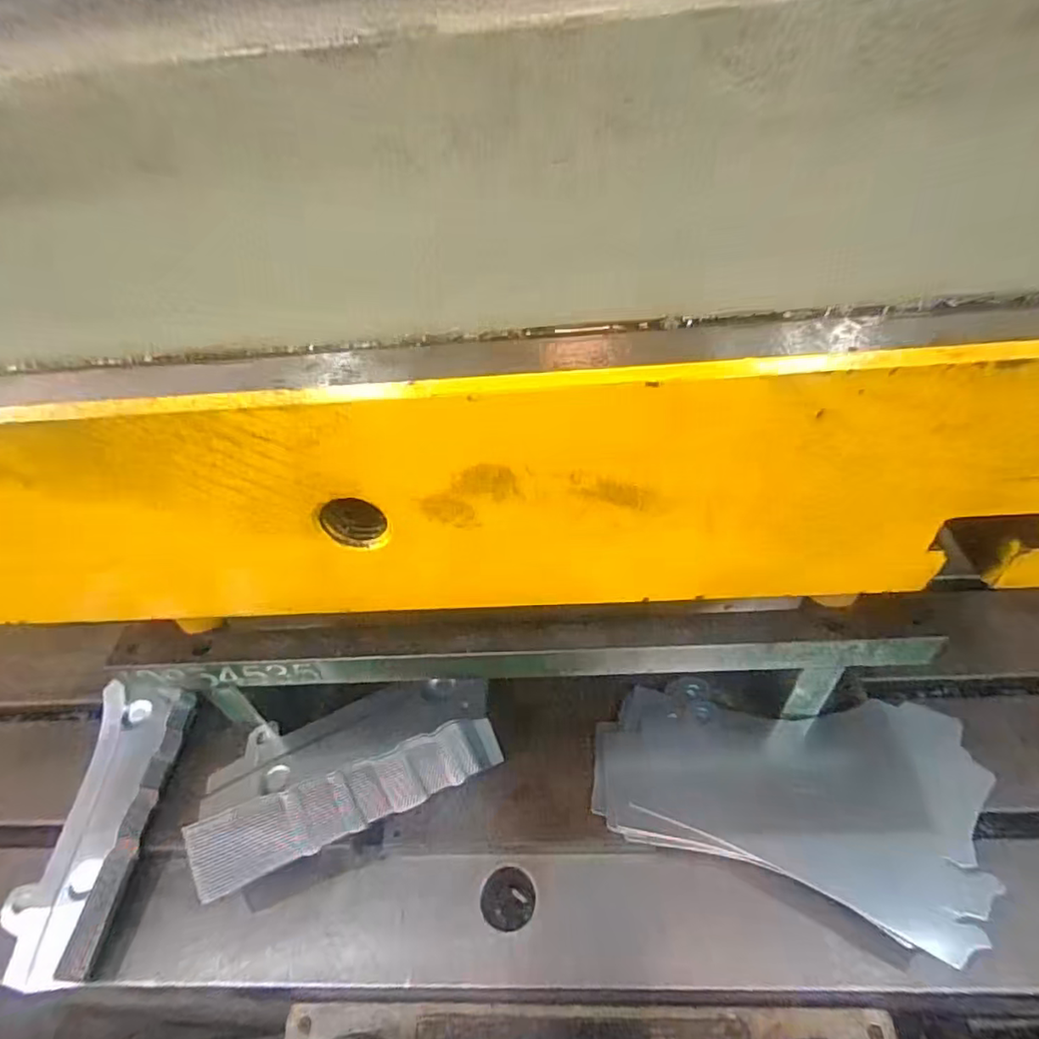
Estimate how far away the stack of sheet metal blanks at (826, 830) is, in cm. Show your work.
Edges: (596, 730), (1003, 887)
True size ≈ 42.5 cm
Size in the image = √((1003 - 596)² + (887 - 730)²) = 436 px
Focal length ≈ 580 px
Depth = focal length × true size / size in the image = 580 × 42.5 / 436 = 56.5 cm
